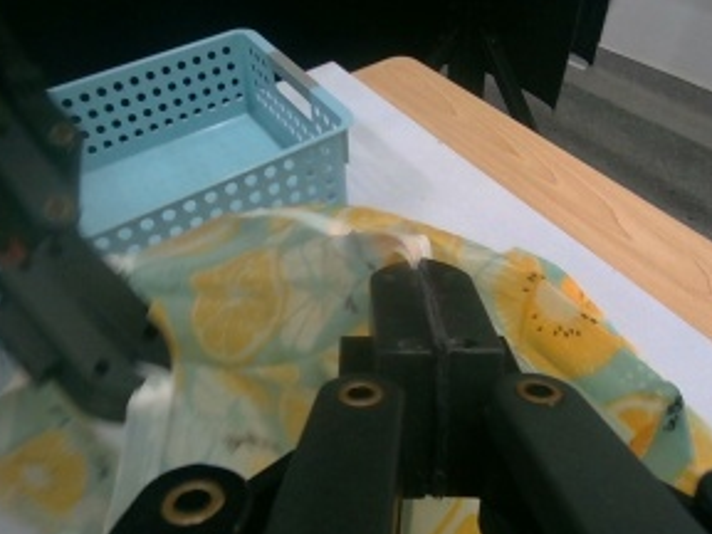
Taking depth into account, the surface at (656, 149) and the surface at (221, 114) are 1324 millimetres apart.
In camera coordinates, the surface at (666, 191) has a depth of 1336 millimetres.
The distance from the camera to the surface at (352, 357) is 86 millimetres.
